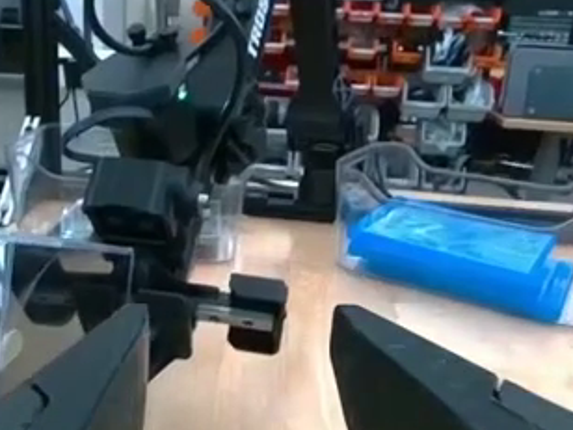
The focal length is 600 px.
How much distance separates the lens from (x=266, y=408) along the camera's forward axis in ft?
1.269

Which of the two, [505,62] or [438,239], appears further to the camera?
[505,62]

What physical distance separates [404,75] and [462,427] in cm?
223.6

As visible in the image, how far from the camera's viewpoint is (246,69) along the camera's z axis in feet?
1.162

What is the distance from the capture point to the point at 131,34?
351mm

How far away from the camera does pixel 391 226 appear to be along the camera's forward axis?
608 millimetres

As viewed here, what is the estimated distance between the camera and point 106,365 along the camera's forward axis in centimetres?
7.6

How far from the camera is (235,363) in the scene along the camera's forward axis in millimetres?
427

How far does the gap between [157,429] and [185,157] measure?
0.161 meters

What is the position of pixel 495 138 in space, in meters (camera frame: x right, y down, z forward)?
(0.749, -0.277, 2.378)

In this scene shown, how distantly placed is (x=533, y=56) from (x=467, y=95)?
0.233 meters

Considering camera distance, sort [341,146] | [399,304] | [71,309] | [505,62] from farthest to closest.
[505,62] → [341,146] → [399,304] → [71,309]

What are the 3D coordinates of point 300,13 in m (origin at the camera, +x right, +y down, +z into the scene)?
(0.012, -0.205, 0.635)

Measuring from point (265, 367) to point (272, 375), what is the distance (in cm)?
1.1

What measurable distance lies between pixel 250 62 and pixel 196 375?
208mm

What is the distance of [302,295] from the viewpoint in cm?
54.5

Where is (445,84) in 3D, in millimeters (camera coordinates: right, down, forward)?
(530, -444, 2199)

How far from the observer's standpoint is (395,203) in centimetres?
64.8

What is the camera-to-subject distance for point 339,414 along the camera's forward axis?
393mm

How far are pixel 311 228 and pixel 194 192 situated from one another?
39.1 cm

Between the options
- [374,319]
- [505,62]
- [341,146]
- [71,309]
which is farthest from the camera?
[505,62]

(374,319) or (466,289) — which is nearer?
(374,319)

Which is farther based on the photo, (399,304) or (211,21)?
(399,304)
